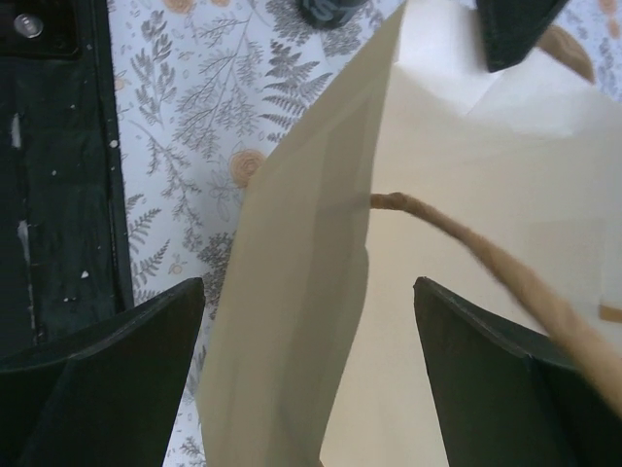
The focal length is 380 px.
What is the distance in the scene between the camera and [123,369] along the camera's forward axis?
8.6cm

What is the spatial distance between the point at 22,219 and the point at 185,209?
0.422 feet

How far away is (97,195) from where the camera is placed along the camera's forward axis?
33.2 cm

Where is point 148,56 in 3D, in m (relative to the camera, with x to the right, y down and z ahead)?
(-0.151, -0.167, 0.350)

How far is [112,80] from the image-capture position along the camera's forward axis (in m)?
0.340

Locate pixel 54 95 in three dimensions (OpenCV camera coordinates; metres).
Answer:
(-0.221, -0.122, 0.326)

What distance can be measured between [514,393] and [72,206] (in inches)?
13.96

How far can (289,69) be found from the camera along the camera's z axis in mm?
392

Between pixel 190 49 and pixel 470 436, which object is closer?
pixel 470 436

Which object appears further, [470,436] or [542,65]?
[542,65]

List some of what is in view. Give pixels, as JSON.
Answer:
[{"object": "twine handle", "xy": [486, 263]}]

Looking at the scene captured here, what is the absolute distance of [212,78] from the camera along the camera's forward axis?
36.7cm

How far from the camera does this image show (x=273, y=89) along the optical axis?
0.385 m

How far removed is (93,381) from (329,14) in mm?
388

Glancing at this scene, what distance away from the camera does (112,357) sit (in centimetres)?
8.1

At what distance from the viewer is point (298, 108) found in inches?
15.42

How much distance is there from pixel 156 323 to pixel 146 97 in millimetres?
306

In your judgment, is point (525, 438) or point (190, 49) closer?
point (525, 438)
